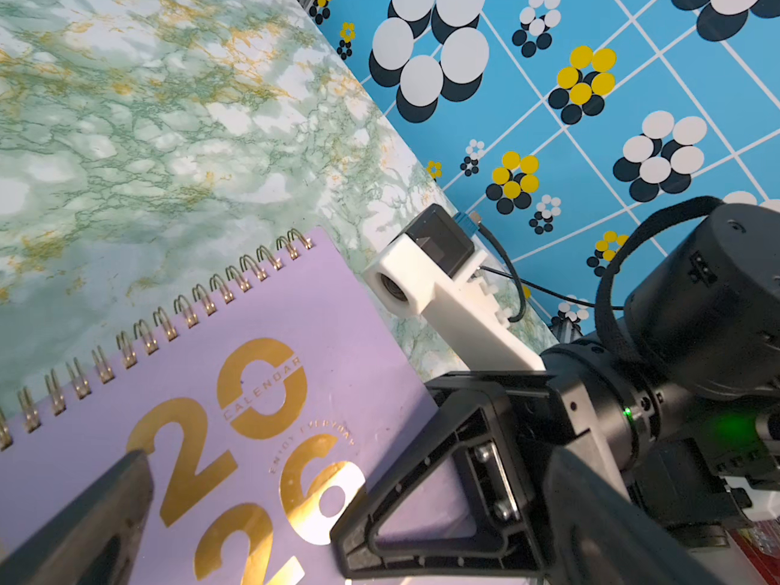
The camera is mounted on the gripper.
**Question:** How far would my fingertips travel in a straight line to get to the spiral binding at pixel (80, 390)?
**Answer:** about 4.2 inches

**Question:** Is the lilac calendar to the gripper's left or to its right?
**Answer:** left

**Question:** Along the gripper's forward direction, how far do the fingertips have left to the lilac calendar?
**Answer:** about 2.2 inches

